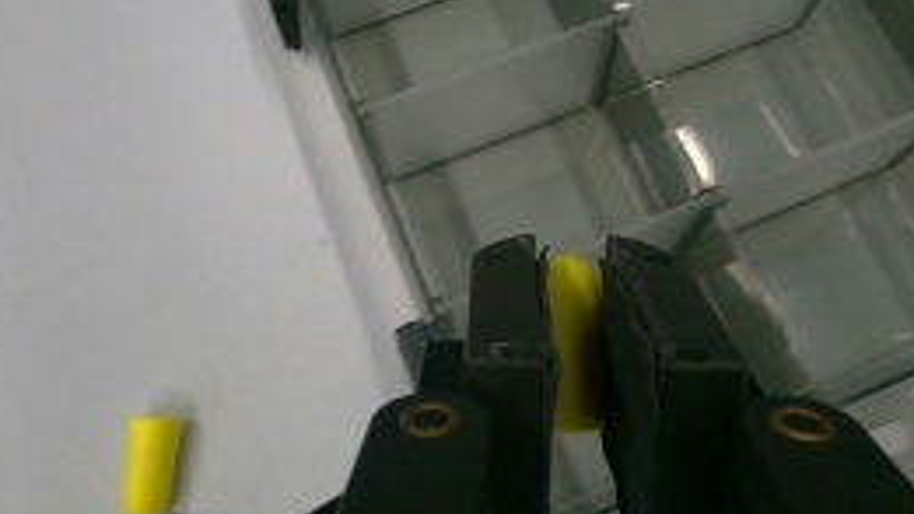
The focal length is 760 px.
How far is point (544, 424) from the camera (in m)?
0.073
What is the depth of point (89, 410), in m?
0.192
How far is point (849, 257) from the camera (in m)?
0.198
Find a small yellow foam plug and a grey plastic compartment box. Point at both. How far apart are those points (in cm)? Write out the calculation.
Small yellow foam plug: at (572, 281), depth ≈ 9.6 cm
Grey plastic compartment box: at (824, 54), depth ≈ 21.5 cm
Difference across the image ≈ 10.2 cm
Depth difference = 21.5 - 9.6 = 11.9 cm
Total distance = sqrt(difference across the image^2 + depth difference^2) = sqrt(10.2^2 + 11.9^2) = 15.7 cm
